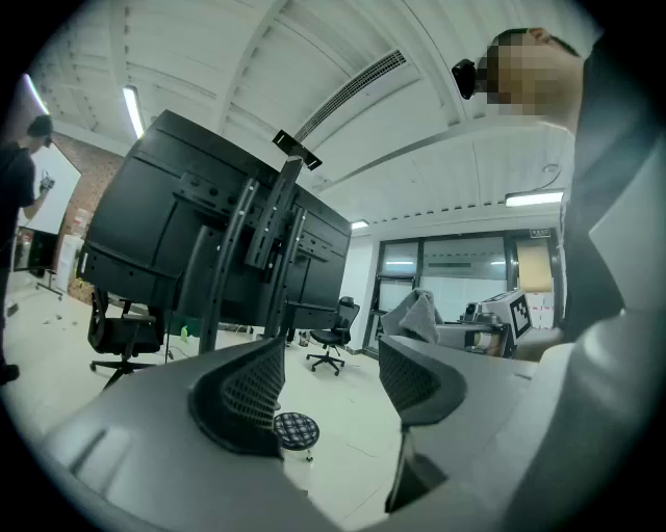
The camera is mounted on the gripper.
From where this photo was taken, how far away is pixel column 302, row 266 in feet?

2.5

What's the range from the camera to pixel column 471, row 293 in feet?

7.3

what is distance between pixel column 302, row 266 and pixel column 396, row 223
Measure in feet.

10.1

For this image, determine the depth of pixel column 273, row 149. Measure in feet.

5.9

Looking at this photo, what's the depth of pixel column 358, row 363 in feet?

8.9

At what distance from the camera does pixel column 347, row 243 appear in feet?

3.3

